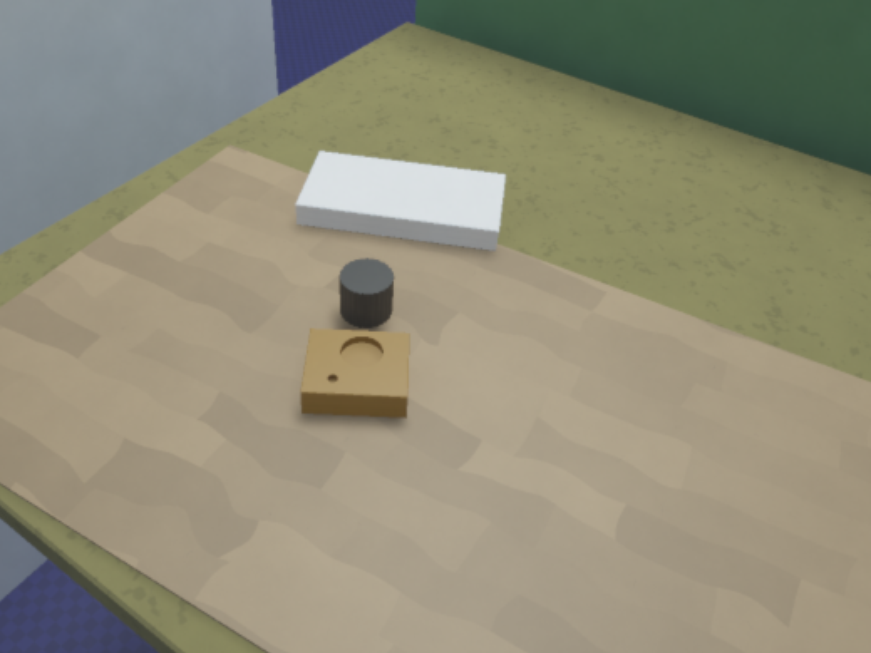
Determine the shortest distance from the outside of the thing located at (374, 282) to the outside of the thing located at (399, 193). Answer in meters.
About 0.065 metres
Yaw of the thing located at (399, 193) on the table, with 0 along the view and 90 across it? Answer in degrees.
About 86°
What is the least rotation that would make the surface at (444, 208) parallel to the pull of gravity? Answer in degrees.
About 90°
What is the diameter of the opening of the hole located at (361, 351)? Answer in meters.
About 0.027 metres
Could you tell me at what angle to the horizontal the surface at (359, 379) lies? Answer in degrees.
About 0°
